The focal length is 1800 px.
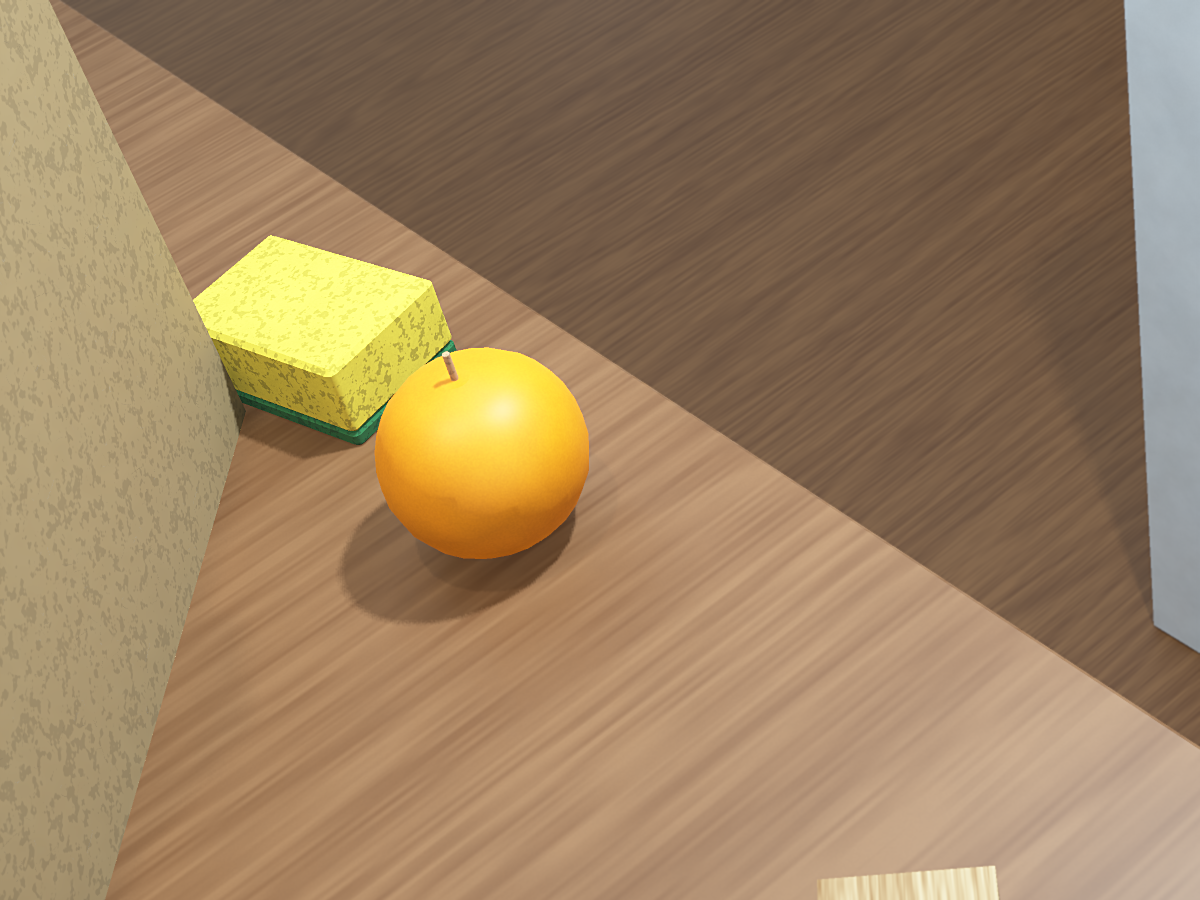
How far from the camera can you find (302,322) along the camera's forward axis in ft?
2.172

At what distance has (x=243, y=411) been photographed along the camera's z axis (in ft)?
2.259

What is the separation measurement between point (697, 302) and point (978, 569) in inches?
21.17

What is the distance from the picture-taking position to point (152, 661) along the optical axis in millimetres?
581

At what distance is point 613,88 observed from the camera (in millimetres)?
2442

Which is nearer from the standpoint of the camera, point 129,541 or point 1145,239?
point 129,541

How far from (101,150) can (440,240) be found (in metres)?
1.673

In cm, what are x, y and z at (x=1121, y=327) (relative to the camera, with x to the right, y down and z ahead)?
(53.4, -12.5, 184.6)

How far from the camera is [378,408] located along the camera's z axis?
659mm

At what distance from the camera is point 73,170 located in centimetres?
57.7

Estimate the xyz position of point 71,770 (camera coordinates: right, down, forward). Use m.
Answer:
(-0.153, 0.092, 0.520)

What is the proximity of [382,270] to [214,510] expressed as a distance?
0.109 m

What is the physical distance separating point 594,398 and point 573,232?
62.20 inches

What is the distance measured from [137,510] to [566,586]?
14.2 centimetres

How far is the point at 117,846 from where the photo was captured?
541 millimetres

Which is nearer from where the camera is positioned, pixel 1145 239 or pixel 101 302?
pixel 101 302

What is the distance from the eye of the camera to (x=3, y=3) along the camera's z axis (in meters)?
0.547

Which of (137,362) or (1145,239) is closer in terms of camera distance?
(137,362)

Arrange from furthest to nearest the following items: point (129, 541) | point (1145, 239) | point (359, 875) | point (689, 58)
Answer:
point (689, 58)
point (1145, 239)
point (129, 541)
point (359, 875)

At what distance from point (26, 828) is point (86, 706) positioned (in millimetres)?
51

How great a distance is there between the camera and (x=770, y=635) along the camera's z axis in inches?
21.42

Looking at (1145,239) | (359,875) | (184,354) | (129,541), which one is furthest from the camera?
(1145,239)

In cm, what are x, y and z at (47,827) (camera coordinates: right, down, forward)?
(-15.4, 10.5, 50.2)
